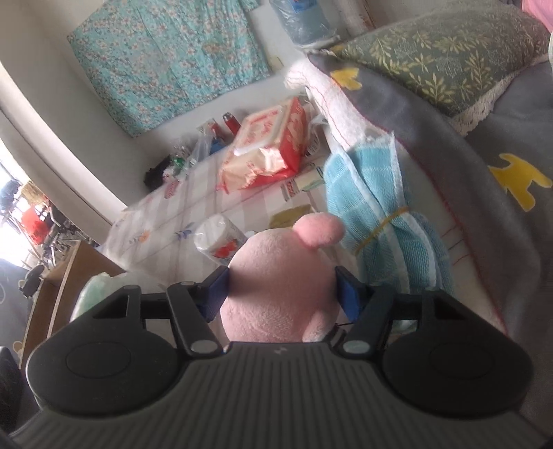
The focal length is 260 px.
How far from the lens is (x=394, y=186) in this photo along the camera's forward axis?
0.163m

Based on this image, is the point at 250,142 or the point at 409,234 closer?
the point at 409,234

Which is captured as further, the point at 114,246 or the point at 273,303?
the point at 114,246

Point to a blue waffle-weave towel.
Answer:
[380,221]

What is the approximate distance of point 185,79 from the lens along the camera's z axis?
160.2 centimetres

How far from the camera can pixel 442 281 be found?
0.121m

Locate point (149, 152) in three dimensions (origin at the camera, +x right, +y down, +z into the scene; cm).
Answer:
(-110.1, -50.1, 192.5)

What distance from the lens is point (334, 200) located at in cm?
20.2

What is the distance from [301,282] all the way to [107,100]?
7.086 ft

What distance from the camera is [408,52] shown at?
27.2 cm

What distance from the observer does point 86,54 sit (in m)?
1.253

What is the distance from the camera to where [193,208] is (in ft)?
1.561

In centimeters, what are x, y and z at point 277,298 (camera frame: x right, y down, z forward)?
(-0.2, 3.9, 11.2)

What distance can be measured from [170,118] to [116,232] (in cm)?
140.1

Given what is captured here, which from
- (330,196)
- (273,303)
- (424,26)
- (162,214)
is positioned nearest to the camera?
(273,303)

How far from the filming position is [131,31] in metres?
1.262

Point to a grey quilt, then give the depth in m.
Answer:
(484,193), 0.153 m

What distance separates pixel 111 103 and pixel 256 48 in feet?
3.874

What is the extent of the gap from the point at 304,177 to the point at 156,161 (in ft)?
6.552
